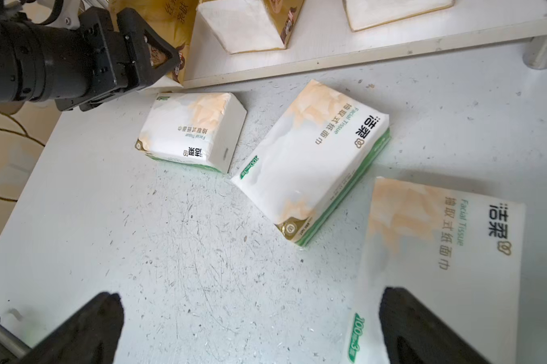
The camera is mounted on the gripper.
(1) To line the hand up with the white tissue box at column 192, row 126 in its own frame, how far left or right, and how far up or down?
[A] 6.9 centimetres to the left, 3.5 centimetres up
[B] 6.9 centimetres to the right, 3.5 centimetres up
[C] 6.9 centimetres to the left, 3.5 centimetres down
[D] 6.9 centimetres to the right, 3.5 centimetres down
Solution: C
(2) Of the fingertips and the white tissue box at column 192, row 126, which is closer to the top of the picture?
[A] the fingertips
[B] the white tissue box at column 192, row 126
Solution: B
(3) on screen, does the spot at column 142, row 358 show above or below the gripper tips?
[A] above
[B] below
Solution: B
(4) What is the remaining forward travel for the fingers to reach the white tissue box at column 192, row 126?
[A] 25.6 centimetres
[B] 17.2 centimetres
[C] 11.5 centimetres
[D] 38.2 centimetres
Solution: A
